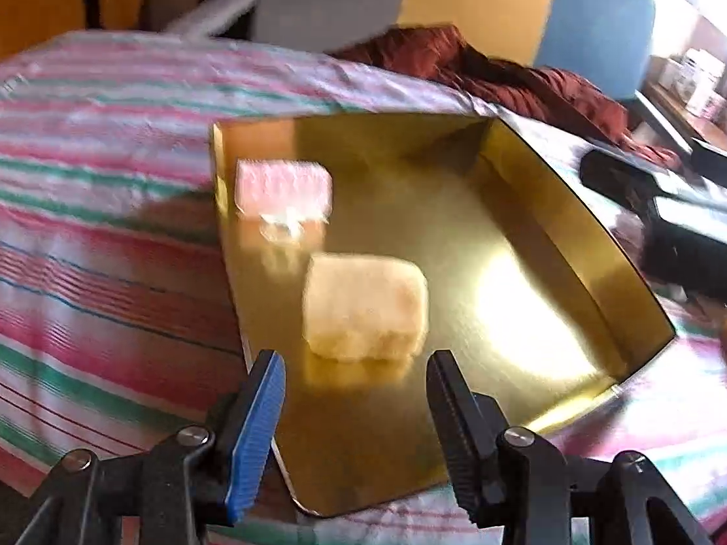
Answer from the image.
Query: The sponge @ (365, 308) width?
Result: 0.067 m.
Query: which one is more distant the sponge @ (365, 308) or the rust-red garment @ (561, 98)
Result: The rust-red garment.
